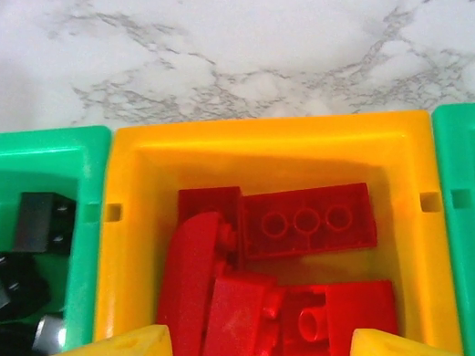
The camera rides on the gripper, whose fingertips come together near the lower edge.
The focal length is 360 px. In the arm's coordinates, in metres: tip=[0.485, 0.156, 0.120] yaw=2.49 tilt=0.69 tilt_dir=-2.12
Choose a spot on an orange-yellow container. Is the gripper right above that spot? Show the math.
Orange-yellow container: at (384, 150)
Going straight down, the gripper lands at: (272, 331)
Offset right in the picture ≈ 0.044 m
Offset up in the picture ≈ 0.068 m
Picture right, in the arm's axes = (cos(yaw), sin(yaw)) = (cos(2.49), sin(2.49)) = (-0.795, 0.606)
Picture up, in the arm's axes = (-sin(yaw), cos(yaw)) = (-0.606, -0.795)
Move = offset right · picture right + offset up · picture up = 0.044 · (-0.795, 0.606) + 0.068 · (-0.606, -0.795) = (-0.076, -0.027) m
Target = tip + move = (0.485, 0.156) + (-0.076, -0.027) = (0.409, 0.129) m
Length of the move = √((-0.076)² + (-0.027)²) = 0.081 m
Lined up (within 0.02 m)? 0.081 ≥ 0.02, so no
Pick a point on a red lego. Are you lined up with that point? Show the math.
Red lego: at (317, 220)
Going straight down, the gripper lands at: (272, 331)
Offset right in the picture ≈ 0.020 m
Offset up in the picture ≈ 0.051 m
Picture right, in the arm's axes = (cos(yaw), sin(yaw)) = (cos(2.49), sin(2.49)) = (-0.795, 0.606)
Picture up, in the arm's axes = (-sin(yaw), cos(yaw)) = (-0.606, -0.795)
Move = offset right · picture right + offset up · picture up = 0.020 · (-0.795, 0.606) + 0.051 · (-0.606, -0.795) = (-0.047, -0.028) m
Target = tip + move = (0.485, 0.156) + (-0.047, -0.028) = (0.438, 0.128) m
Length of the move = √((-0.047)² + (-0.028)²) = 0.055 m
Lined up (within 0.02 m)? 0.055 ≥ 0.02, so no
